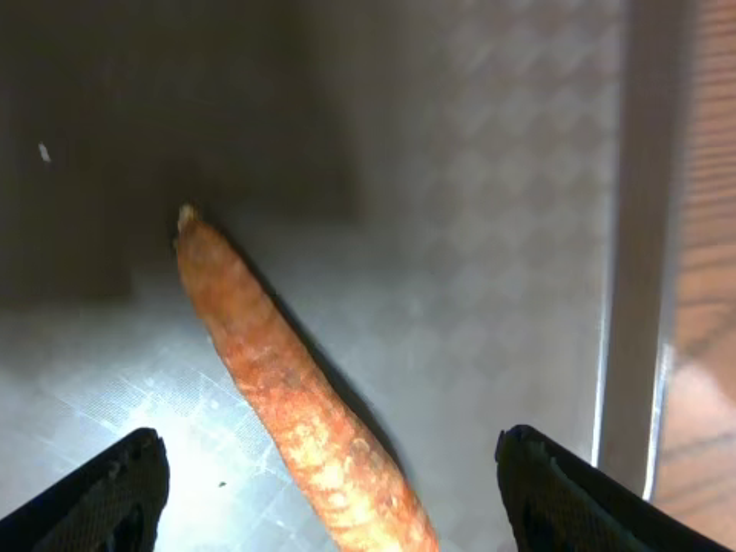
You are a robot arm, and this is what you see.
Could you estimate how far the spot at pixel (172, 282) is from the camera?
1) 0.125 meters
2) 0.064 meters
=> 1
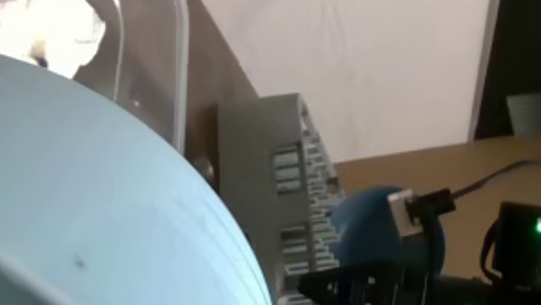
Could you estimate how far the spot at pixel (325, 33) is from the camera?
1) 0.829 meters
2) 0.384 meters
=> 1
